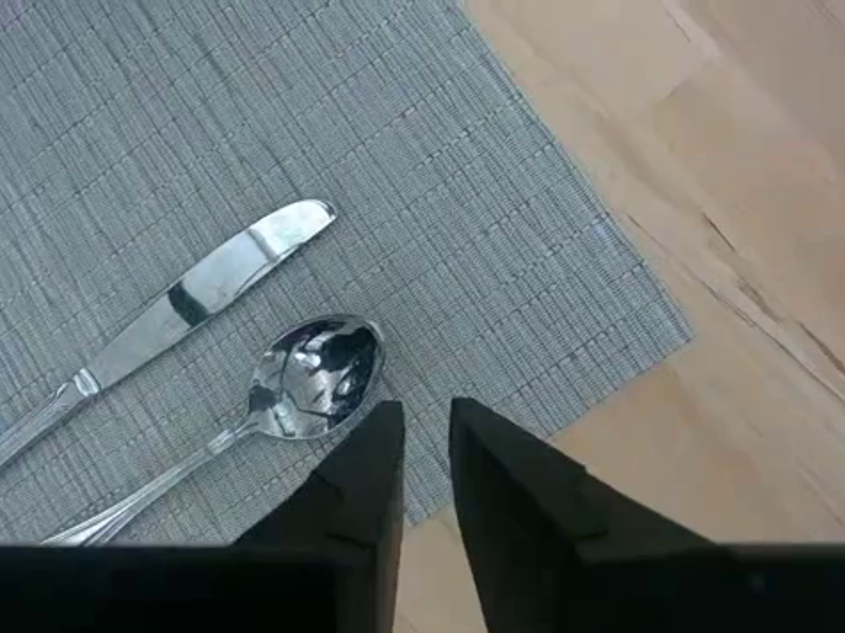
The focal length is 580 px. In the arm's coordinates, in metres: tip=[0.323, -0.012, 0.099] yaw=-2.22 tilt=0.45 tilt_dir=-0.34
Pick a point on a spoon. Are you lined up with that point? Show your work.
Spoon: at (312, 374)
Where the gripper would land: (438, 395)
Error right in the image ~ -0.044 m
Error up in the image ~ 0.008 m
Image right, in the arm's axes = (cos(yaw), sin(yaw)) = (cos(-2.22), sin(-2.22)) = (-0.605, -0.797)
Image up, in the arm's axes = (-sin(yaw), cos(yaw)) = (0.797, -0.605)
Move = error right * image right + error up * image up = -0.044 * (-0.605, -0.797) + 0.008 * (0.797, -0.605) = (0.033, 0.030) m
Target = tip + move = (0.323, -0.012) + (0.033, 0.030) = (0.356, 0.018) m
Length of the move = sqrt(0.033**2 + 0.030**2) = 0.045 m
Lined up (within 0.02 m)? 0.045 >= 0.02, so no
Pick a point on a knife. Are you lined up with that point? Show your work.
Knife: at (152, 338)
Where the gripper would land: (438, 395)
Error right in the image ~ -0.108 m
Error up in the image ~ 0.021 m
Image right, in the arm's axes = (cos(yaw), sin(yaw)) = (cos(-2.22), sin(-2.22)) = (-0.605, -0.797)
Image up, in the arm's axes = (-sin(yaw), cos(yaw)) = (0.797, -0.605)
Move = error right * image right + error up * image up = -0.108 * (-0.605, -0.797) + 0.021 * (0.797, -0.605) = (0.082, 0.073) m
Target = tip + move = (0.323, -0.012) + (0.082, 0.073) = (0.405, 0.061) m
Length of the move = sqrt(0.082**2 + 0.073**2) = 0.110 m
Lined up (within 0.02 m)? 0.110 >= 0.02, so no
